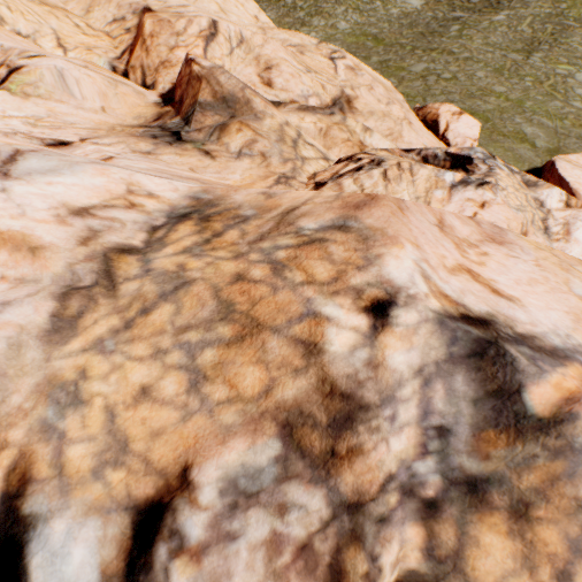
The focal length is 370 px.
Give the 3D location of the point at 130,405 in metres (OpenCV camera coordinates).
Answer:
(-1.10, 0.78, 2.54)

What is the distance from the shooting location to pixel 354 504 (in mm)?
2538

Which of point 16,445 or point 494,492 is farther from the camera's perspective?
point 494,492

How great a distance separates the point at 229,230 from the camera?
360 cm

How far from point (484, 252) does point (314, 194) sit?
6.24 ft

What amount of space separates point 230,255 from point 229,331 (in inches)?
33.1

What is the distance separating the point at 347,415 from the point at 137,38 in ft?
59.5

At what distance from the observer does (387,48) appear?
2478cm

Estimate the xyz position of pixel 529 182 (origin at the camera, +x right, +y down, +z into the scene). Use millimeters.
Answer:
(5908, -2724, 9142)

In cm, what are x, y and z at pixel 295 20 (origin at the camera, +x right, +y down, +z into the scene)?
(30, -2221, 2897)

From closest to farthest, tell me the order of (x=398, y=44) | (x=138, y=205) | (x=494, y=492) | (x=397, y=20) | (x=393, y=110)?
(x=494, y=492)
(x=138, y=205)
(x=393, y=110)
(x=398, y=44)
(x=397, y=20)

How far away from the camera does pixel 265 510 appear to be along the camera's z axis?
7.53 feet

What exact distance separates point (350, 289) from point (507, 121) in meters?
19.2

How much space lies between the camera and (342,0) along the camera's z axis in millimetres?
29748

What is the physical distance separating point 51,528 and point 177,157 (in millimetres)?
8488

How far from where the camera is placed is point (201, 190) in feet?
14.4

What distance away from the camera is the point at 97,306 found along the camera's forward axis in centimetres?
314

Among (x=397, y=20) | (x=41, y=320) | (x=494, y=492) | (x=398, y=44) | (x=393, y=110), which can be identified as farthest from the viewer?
(x=397, y=20)

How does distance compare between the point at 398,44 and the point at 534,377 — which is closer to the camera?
the point at 534,377

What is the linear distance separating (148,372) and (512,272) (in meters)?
3.52

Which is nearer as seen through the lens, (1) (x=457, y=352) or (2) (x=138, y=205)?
(1) (x=457, y=352)

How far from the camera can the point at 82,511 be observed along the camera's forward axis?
2.17m

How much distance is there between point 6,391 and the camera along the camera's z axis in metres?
2.71
